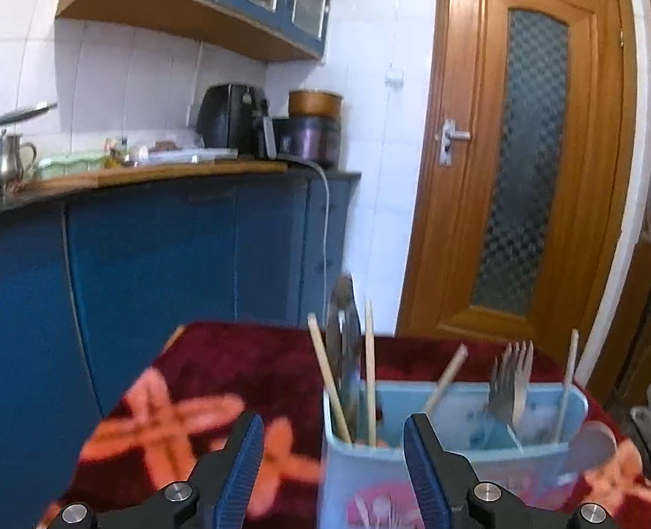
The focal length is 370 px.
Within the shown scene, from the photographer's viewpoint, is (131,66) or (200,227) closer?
(200,227)

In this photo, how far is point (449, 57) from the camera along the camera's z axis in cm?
121.1

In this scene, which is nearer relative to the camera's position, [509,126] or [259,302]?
[259,302]

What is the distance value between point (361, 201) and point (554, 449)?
149.0cm

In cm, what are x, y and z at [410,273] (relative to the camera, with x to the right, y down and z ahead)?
(35.6, 3.4, 151.4)

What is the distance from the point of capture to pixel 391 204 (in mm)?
1545

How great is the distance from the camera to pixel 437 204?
137.3cm

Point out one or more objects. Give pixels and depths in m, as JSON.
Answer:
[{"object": "knife", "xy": [344, 330], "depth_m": 0.206}, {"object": "red patterned cloth", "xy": [203, 407], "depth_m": 0.320}, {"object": "light blue utensil holder", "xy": [571, 419], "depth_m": 0.214}]

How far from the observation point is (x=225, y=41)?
1229 millimetres

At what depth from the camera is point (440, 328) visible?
1479mm

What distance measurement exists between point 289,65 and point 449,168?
2.991 feet

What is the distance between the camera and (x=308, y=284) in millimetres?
1392

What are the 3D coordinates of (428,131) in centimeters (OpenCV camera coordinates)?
(39.9, -54.0, 136.0)

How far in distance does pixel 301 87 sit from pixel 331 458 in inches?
67.40

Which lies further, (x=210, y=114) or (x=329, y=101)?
(x=329, y=101)

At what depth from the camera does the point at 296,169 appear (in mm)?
1145

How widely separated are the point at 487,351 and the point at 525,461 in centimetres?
34.9

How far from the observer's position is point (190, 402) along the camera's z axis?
32.4cm
